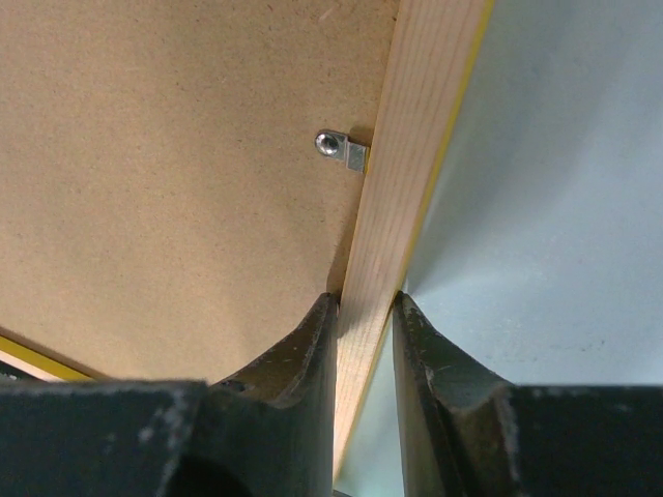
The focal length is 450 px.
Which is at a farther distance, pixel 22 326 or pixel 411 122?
pixel 22 326

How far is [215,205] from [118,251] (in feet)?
0.214

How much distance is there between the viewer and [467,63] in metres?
0.091

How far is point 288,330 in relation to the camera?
179 millimetres

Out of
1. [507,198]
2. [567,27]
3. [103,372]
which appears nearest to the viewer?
[567,27]

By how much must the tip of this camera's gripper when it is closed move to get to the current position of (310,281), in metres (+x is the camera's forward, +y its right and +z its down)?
(0.007, -0.019, -0.007)

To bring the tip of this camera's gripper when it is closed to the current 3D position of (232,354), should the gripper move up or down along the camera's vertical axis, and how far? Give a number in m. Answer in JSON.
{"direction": "down", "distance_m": 0.030}

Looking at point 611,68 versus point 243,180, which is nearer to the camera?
point 611,68

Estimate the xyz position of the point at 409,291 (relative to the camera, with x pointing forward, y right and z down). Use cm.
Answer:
(14.5, 2.6, 1.4)

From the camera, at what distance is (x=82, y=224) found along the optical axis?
0.190m

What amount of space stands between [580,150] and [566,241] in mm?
26

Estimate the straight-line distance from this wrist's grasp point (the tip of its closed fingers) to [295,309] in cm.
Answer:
3.2

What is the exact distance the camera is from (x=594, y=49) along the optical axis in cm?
8.6

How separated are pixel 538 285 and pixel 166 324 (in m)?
0.163

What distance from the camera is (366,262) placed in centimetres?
13.3

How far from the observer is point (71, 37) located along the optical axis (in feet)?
0.440

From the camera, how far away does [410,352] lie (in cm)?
9.4

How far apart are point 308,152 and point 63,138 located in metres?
0.095

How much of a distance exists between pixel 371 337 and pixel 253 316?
2.28 inches

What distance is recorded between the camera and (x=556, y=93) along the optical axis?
3.70 inches

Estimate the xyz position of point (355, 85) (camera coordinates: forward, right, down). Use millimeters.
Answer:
(107, 6, -39)

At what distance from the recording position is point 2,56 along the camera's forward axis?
0.491ft

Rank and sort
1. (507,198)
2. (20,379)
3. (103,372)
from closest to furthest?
(507,198), (103,372), (20,379)

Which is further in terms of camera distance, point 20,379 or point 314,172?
point 20,379

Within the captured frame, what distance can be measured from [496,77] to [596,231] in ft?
0.156

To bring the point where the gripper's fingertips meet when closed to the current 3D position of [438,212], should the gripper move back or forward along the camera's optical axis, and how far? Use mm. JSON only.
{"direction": "back", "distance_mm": 25}

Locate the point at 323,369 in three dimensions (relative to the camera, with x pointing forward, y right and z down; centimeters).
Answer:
(8.4, -0.1, 2.3)
